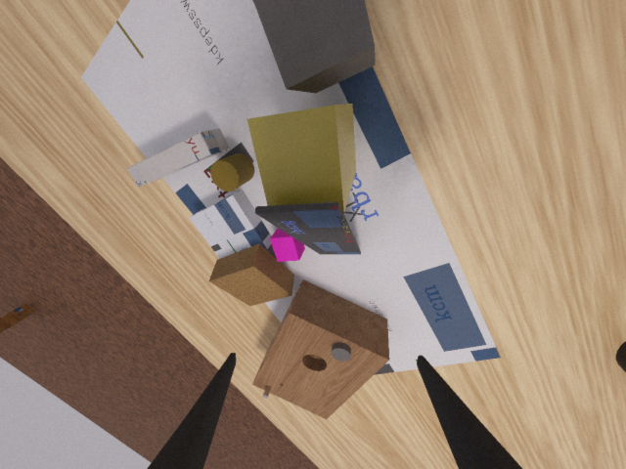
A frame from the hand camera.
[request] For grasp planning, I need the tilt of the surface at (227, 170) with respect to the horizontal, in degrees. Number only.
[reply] 1
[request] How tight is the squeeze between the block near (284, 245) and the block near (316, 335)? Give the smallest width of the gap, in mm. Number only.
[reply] 48
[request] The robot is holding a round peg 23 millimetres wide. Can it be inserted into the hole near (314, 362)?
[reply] yes
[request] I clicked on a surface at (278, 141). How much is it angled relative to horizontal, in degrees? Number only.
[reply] 0
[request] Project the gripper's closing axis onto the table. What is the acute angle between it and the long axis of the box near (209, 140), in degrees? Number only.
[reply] 22
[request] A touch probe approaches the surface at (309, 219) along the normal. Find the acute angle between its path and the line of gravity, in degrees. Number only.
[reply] 49
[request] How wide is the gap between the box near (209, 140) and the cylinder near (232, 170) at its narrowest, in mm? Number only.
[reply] 7
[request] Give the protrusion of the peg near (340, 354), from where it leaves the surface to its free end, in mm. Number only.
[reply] 8
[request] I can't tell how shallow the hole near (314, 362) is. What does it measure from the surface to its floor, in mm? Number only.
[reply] 17
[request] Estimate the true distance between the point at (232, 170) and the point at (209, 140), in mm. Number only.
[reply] 37
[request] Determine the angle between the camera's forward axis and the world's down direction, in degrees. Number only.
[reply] 31
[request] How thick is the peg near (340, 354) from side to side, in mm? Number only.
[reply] 23
